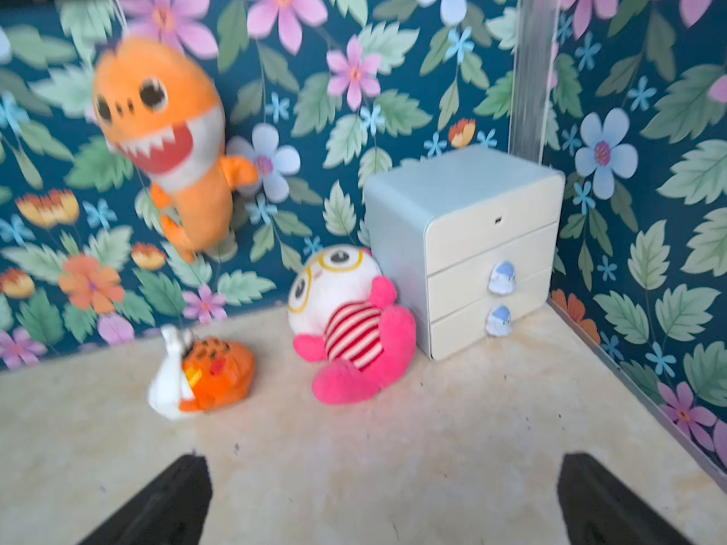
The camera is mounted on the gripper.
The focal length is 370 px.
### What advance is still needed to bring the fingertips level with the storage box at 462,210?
~25.0 centimeters

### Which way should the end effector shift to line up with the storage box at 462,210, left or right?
right

